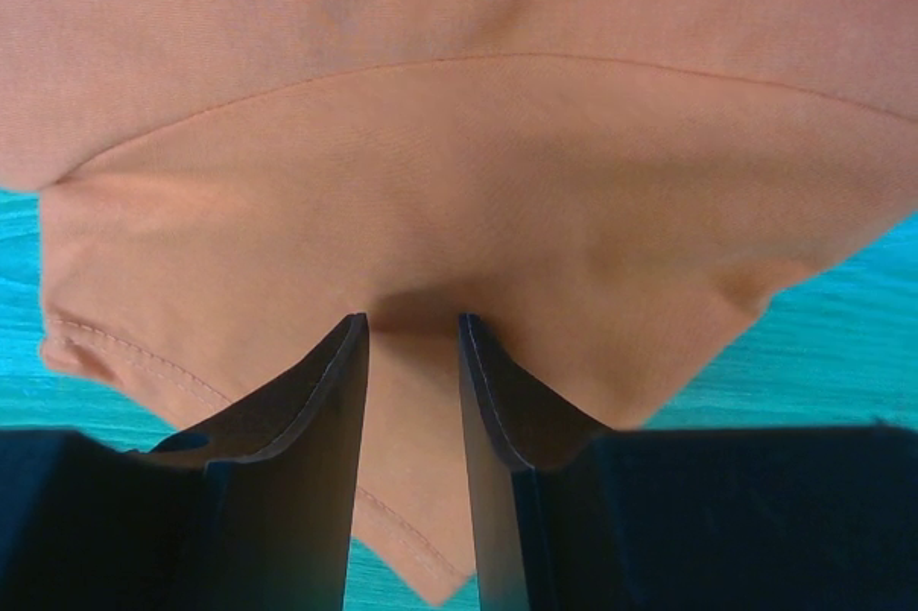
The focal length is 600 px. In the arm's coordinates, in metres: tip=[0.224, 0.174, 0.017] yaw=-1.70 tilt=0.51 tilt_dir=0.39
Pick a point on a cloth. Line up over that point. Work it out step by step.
Cloth: pixel (585, 114)
Where the gripper would land: (419, 315)
Offset right in the picture ~ 0.037 m
Offset up in the picture ~ 0.054 m
Picture right, in the arm's axes = (cos(yaw), sin(yaw)) = (cos(-1.70), sin(-1.70)) = (-0.129, -0.992)
Picture up, in the arm's axes = (-sin(yaw), cos(yaw)) = (0.992, -0.129)
Move = offset right * picture right + offset up * picture up = 0.037 * (-0.129, -0.992) + 0.054 * (0.992, -0.129) = (0.049, -0.044) m
Target = tip + move = (0.224, 0.174) + (0.049, -0.044) = (0.273, 0.130) m
Length of the move = sqrt(0.049**2 + (-0.044)**2) = 0.066 m
Lined up to begin with (within 0.02 m)? 0.066 >= 0.02, so no
